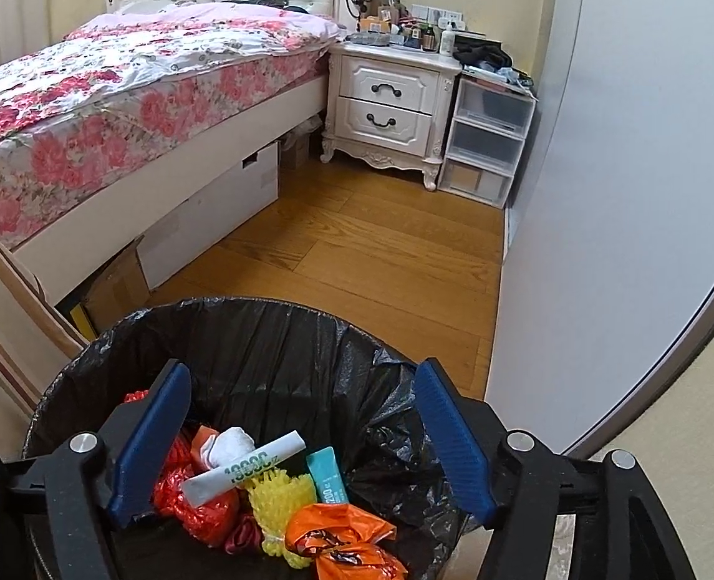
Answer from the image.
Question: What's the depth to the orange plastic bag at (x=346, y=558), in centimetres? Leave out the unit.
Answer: 17.1

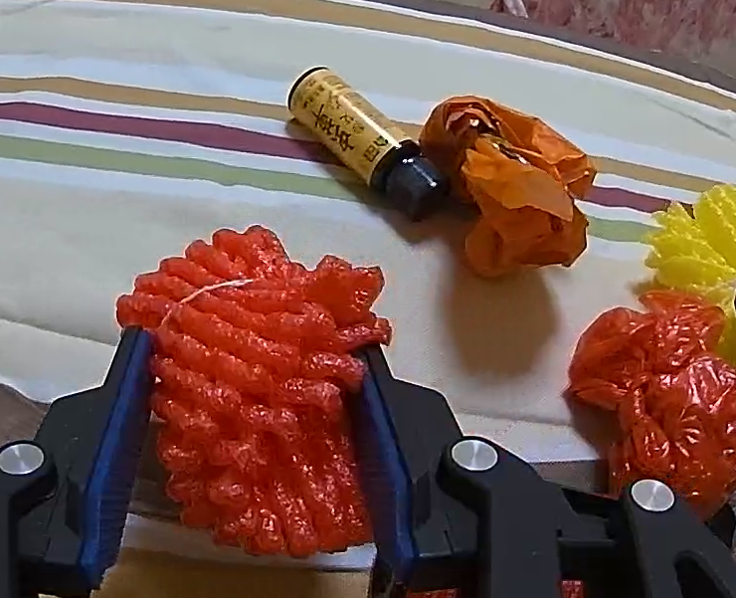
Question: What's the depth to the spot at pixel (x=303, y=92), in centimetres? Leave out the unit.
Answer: 22.3

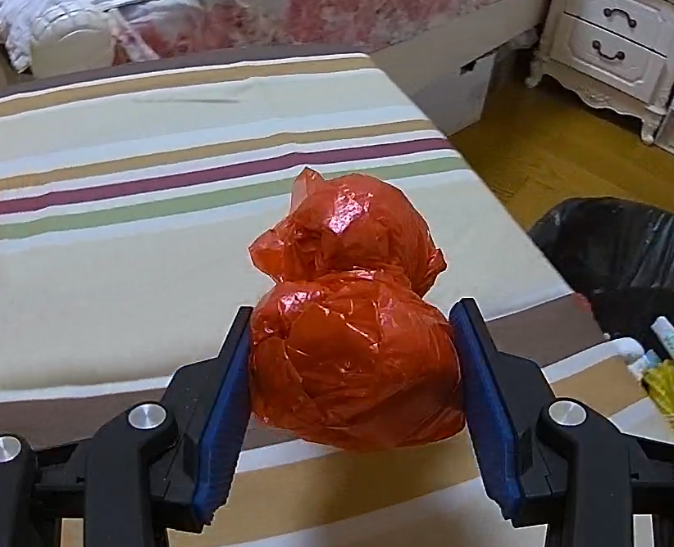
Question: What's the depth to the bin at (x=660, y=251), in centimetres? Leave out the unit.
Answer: 37.8

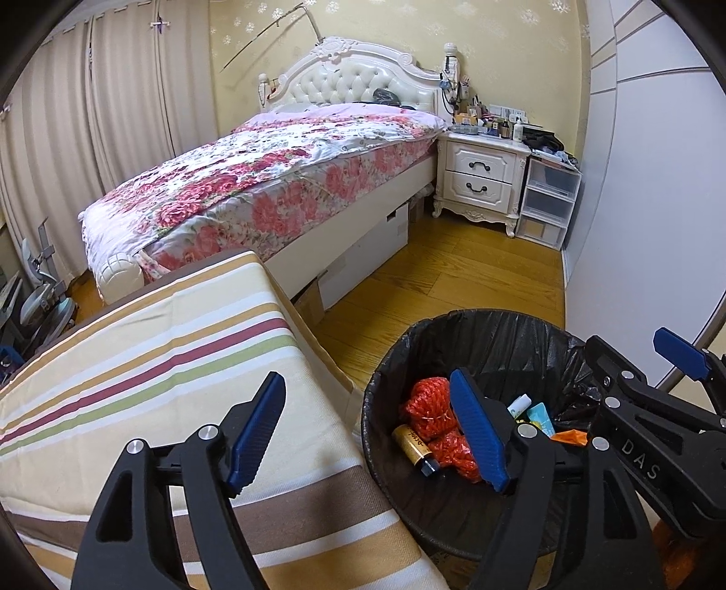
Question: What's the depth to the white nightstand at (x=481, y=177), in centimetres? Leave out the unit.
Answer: 135.9

